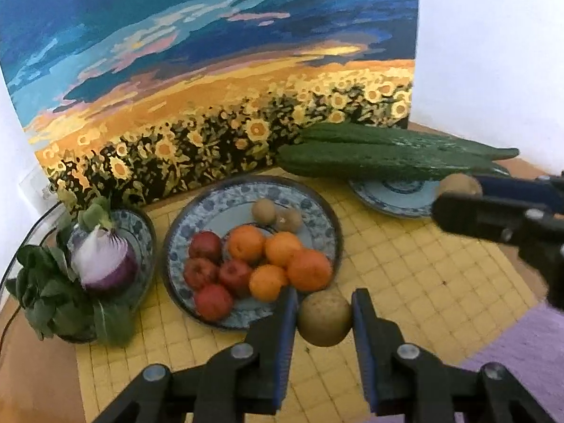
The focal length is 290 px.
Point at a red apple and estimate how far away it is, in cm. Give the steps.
Position in the image: (234, 275)
Edge pixels: (232, 292), (237, 259)
Apparent size = sqrt((237 - 232)^2 + (292 - 259)^2) = 33 px
Real size ≈ 2.8 cm
Distance = focal length * real size / apparent size = 290 * 2.8 / 33 = 24.6 cm
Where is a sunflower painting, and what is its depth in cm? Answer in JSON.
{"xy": [171, 40], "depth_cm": 21.5}
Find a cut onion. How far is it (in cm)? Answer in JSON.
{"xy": [105, 264], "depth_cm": 20.5}
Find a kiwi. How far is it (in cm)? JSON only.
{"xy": [263, 208], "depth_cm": 28.0}
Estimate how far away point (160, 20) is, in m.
0.195
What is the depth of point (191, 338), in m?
0.222
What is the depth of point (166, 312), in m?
0.235
